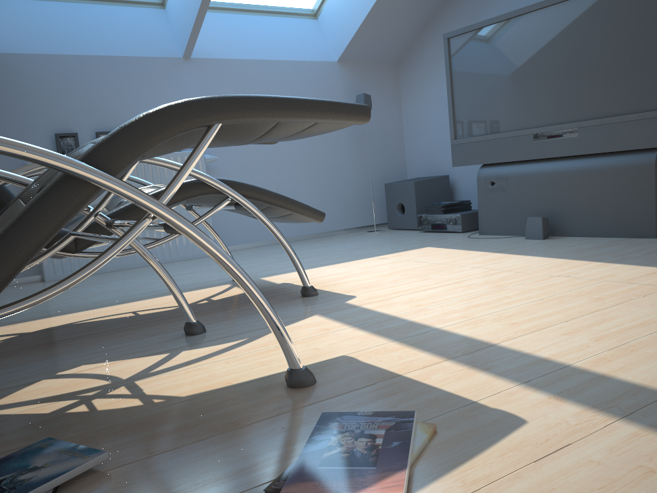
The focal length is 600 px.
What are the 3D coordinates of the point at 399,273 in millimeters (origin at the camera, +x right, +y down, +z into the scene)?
(350, 135, 2951)

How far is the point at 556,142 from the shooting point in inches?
146

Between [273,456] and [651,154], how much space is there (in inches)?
118

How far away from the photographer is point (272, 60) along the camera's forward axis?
491 cm

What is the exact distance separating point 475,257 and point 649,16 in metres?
1.58

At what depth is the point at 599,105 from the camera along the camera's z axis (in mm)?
3483

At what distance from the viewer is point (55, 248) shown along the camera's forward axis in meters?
1.81

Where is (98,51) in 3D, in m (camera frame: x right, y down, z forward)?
(-1.61, -1.36, 4.21)

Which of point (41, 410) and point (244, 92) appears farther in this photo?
point (244, 92)

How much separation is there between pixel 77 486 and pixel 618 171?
10.7ft

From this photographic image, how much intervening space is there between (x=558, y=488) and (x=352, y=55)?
4.78m

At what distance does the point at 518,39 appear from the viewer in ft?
12.6

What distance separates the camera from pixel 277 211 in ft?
8.89

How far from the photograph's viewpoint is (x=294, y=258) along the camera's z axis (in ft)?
8.38

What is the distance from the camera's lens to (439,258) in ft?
10.9

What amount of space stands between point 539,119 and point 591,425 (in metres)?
3.06

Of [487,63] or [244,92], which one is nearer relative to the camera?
[487,63]

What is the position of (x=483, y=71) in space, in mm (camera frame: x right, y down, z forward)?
(1059, -1195, 4086)

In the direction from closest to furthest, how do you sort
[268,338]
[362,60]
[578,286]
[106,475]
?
1. [106,475]
2. [268,338]
3. [578,286]
4. [362,60]

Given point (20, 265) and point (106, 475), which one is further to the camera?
point (20, 265)

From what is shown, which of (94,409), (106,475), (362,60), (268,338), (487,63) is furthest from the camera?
(362,60)

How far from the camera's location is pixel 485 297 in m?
2.24

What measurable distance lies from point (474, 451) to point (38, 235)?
92 cm
